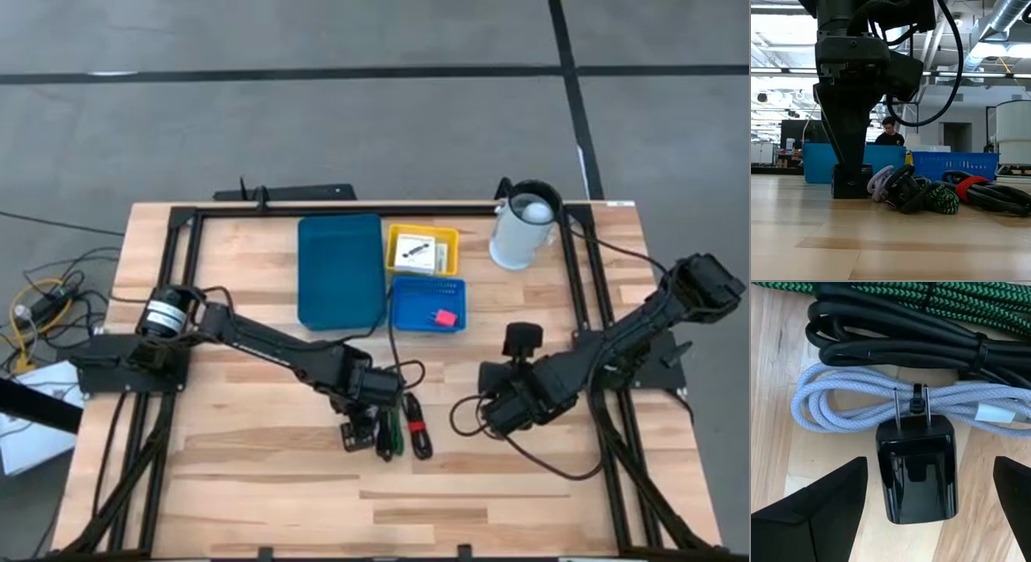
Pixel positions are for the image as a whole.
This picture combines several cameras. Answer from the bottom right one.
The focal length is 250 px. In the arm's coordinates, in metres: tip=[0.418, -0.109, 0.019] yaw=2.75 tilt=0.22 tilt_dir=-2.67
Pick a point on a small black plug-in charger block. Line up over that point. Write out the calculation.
Small black plug-in charger block: at (915, 471)
Spot straight below the gripper: (933, 468)
Offset right in the picture ≈ -0.010 m
Offset up in the picture ≈ 0.002 m
Picture right, in the arm's axes = (cos(yaw), sin(yaw)) = (cos(2.75), sin(2.75)) = (-0.924, 0.382)
Picture up, in the arm's axes = (-sin(yaw), cos(yaw)) = (-0.382, -0.924)
Move = offset right × picture right + offset up × picture up = -0.010 × (-0.924, 0.382) + 0.002 × (-0.382, -0.924) = (0.008, -0.006) m
Target = tip + move = (0.418, -0.109) + (0.008, -0.006) = (0.426, -0.115) m
Length of the move = √(0.008² + (-0.006)²) = 0.010 m
Lined up before the move (within 0.02 m)? 0.010 < 0.02, so yes
